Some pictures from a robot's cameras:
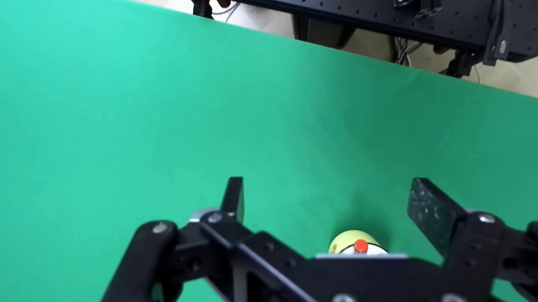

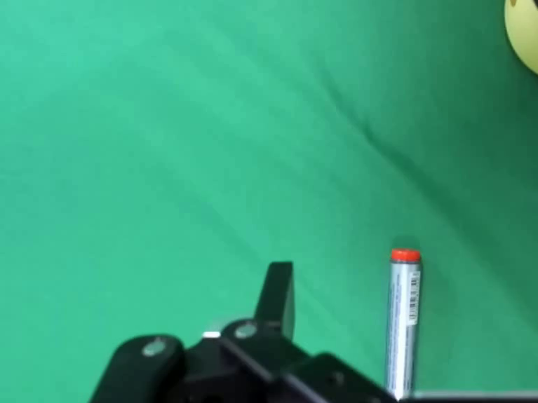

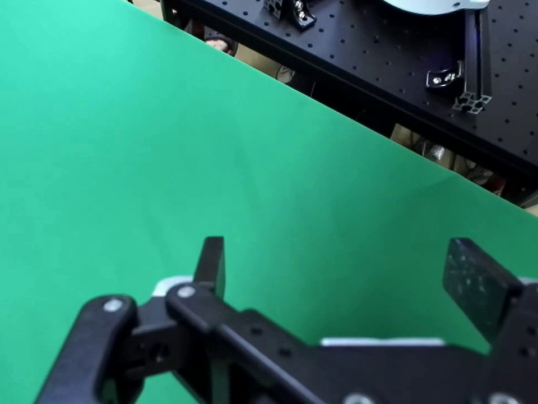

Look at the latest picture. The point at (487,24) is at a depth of 508 mm.
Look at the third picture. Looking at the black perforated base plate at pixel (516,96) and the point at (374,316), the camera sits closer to the point at (374,316).
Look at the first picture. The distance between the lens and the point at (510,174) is 494 mm.
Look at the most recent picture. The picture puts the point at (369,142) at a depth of 447 mm.
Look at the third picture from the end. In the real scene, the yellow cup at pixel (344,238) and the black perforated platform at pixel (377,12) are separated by 366 mm, point to point.
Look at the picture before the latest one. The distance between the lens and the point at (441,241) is 302 mm.
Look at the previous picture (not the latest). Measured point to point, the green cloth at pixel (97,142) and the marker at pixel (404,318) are 231 mm apart.
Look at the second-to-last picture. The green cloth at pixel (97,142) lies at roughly 364 mm from the camera.
